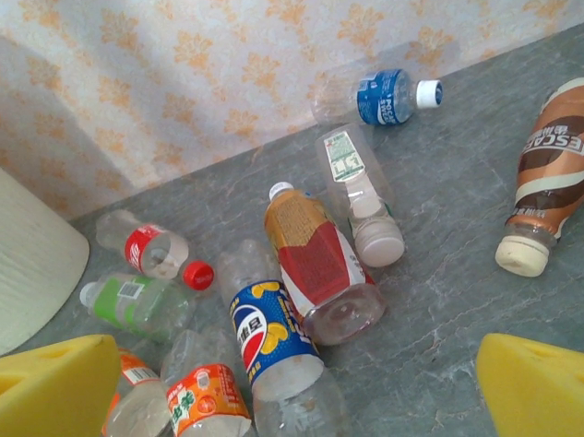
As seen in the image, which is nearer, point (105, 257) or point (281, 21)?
point (281, 21)

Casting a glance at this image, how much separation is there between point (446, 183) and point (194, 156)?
41.0 centimetres

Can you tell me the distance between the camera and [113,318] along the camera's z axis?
380 millimetres

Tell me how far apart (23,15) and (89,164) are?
24.0 cm

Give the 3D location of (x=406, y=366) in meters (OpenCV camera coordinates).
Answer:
(0.086, 0.111, 0.270)

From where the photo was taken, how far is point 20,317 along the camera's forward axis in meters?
0.490

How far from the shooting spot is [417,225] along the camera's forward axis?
0.344m

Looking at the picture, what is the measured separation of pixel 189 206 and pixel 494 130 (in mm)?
412

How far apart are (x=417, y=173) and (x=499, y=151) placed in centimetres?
8.1

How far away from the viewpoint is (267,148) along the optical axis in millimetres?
549

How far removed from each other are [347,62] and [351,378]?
1.288ft

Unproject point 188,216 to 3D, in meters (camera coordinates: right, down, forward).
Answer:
(-0.151, -0.003, 0.530)

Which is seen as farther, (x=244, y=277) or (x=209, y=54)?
(x=209, y=54)

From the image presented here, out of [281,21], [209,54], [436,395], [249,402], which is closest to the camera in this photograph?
[436,395]

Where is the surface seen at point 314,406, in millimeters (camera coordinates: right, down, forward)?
(15, 127, 243)

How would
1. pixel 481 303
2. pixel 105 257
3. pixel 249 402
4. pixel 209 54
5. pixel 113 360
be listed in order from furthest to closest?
pixel 105 257 → pixel 209 54 → pixel 249 402 → pixel 481 303 → pixel 113 360

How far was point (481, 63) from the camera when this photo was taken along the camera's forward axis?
453 mm

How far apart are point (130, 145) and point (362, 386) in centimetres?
52.0

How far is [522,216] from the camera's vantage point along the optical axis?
0.264 meters

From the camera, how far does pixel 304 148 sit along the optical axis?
0.505m

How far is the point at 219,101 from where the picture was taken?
1.750 feet

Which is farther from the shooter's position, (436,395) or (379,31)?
(379,31)

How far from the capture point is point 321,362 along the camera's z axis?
0.881 feet
